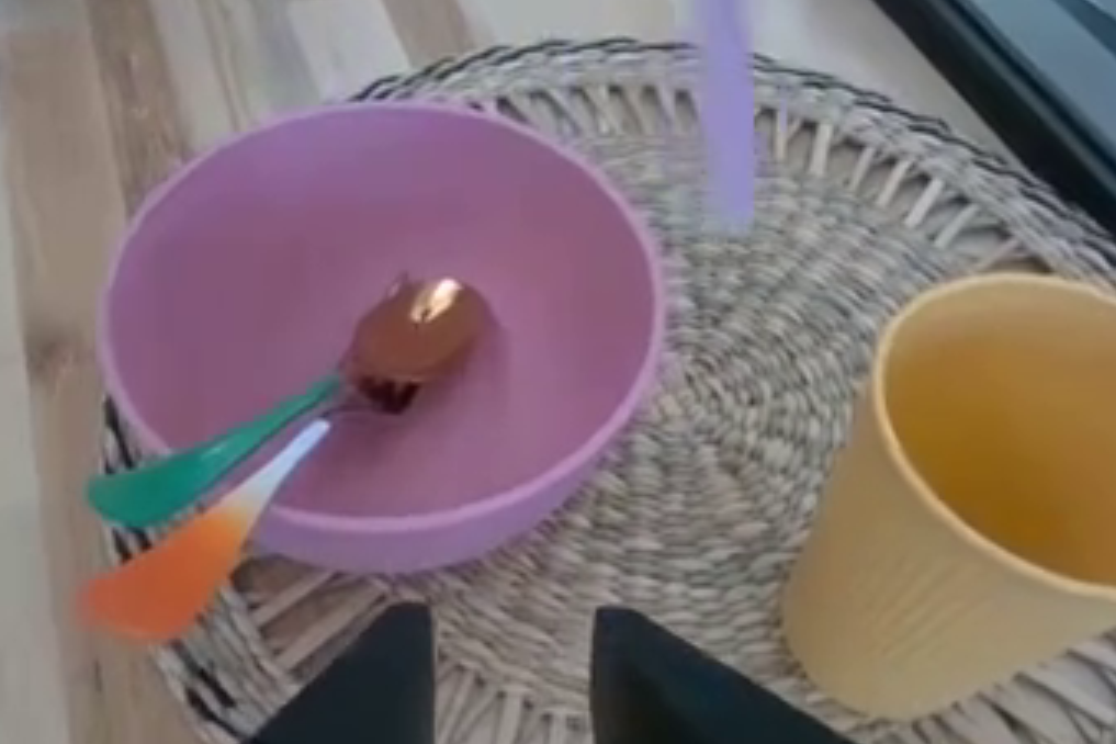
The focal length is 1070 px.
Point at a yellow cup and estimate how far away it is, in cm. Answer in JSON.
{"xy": [1051, 495], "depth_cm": 26.3}
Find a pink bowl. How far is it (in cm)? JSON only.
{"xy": [363, 195], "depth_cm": 33.9}
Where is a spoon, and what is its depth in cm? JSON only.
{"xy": [416, 334], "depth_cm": 33.4}
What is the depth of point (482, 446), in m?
0.334
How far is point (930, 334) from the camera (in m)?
0.245
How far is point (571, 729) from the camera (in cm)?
29.4
